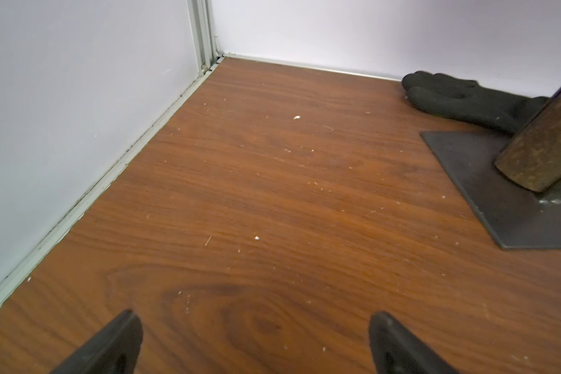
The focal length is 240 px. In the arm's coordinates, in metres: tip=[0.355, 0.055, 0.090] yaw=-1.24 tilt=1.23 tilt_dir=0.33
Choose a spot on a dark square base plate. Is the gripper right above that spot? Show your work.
Dark square base plate: at (524, 223)
Going straight down, the gripper lands at: (251, 355)
Offset right in the image: about 0.239 m
Offset up in the image: about 0.090 m
Image right, in the arm's axes = (cos(yaw), sin(yaw)) = (cos(-1.24), sin(-1.24)) = (0.325, -0.946)
Image up, in the arm's axes = (-sin(yaw), cos(yaw)) = (0.946, 0.325)
Move = offset right * image right + offset up * image up = 0.239 * (0.325, -0.946) + 0.090 * (0.946, 0.325) = (0.163, -0.197) m
Goal = tip + move = (0.355, 0.055) + (0.163, -0.197) = (0.518, -0.142) m
Length of the move = sqrt(0.163^2 + (-0.197)^2) = 0.256 m
Lined up (within 0.02 m)? 0.256 >= 0.02, so no
